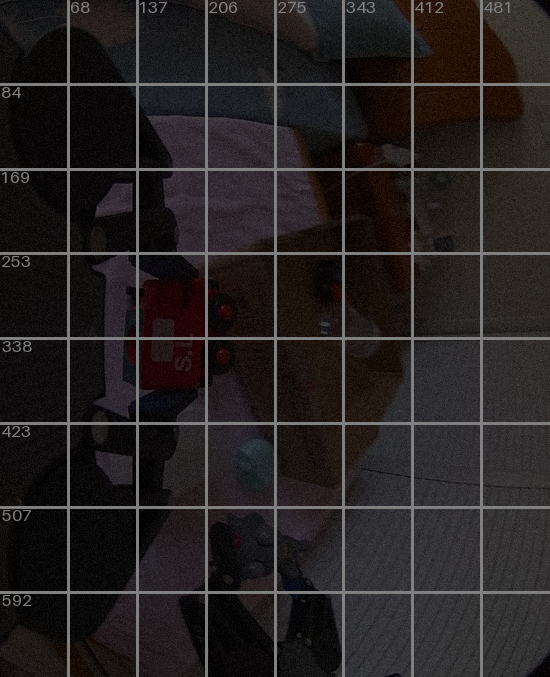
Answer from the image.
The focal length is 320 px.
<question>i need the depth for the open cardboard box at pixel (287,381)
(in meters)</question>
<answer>0.263 metres</answer>
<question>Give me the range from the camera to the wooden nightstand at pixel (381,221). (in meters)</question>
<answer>0.834 metres</answer>
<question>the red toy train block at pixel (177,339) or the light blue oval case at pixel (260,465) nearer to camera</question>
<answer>The red toy train block</answer>
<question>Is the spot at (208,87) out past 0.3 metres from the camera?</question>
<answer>Yes</answer>
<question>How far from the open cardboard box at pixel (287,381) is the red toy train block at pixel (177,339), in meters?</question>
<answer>0.150 metres</answer>
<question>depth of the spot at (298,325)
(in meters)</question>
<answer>0.355 metres</answer>
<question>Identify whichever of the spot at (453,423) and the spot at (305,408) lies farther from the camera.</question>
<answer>The spot at (453,423)</answer>
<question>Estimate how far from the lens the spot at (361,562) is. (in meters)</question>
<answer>0.474 metres</answer>
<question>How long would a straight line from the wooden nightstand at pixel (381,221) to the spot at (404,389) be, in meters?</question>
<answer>0.570 metres</answer>
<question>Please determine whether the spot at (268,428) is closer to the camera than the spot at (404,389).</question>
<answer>Yes</answer>
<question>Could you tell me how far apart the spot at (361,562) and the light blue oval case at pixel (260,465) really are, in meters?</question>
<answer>0.408 metres</answer>
